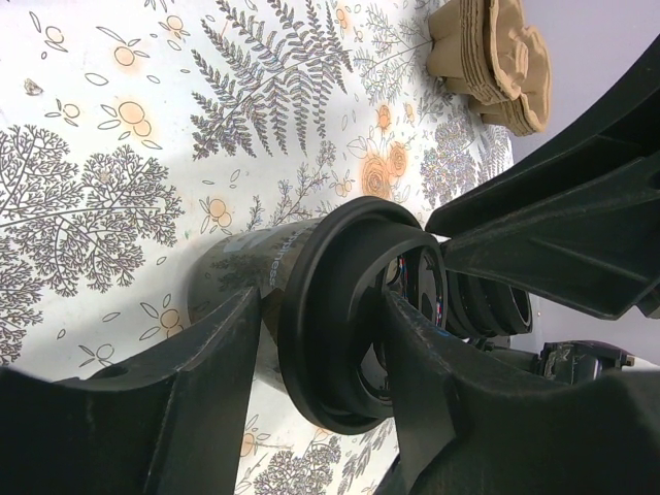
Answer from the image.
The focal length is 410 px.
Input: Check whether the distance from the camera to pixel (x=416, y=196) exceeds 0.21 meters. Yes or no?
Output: Yes.
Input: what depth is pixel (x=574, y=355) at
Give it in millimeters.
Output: 427
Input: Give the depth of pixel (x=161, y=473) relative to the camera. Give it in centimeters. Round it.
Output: 6
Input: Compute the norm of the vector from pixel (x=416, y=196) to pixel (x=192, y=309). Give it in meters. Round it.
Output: 0.25
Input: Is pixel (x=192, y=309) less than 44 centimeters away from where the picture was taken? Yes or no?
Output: Yes.
